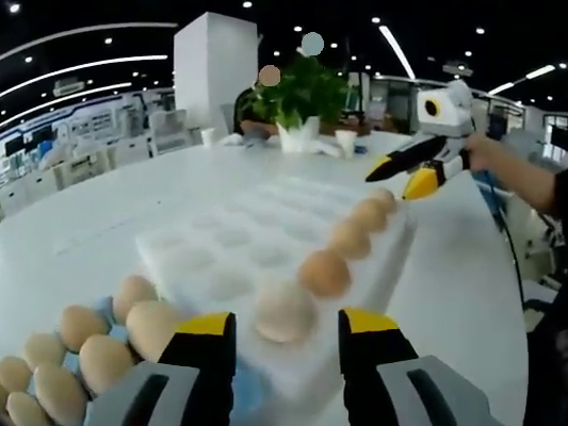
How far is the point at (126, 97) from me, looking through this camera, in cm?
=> Approx. 442.5cm.
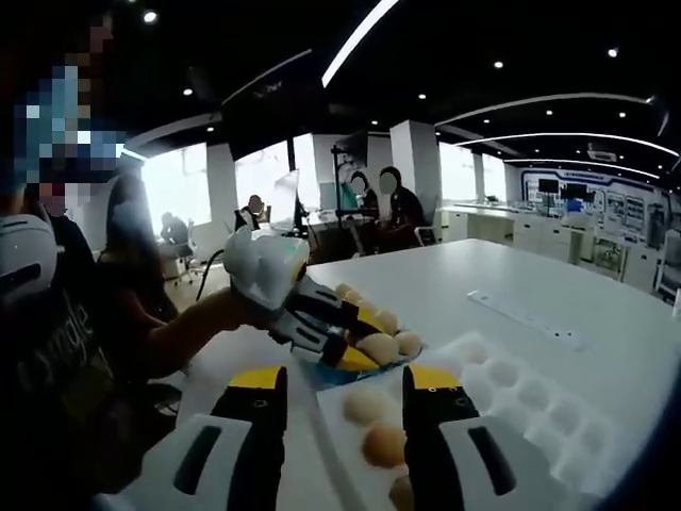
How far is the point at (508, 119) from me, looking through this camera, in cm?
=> Approx. 306.3cm.
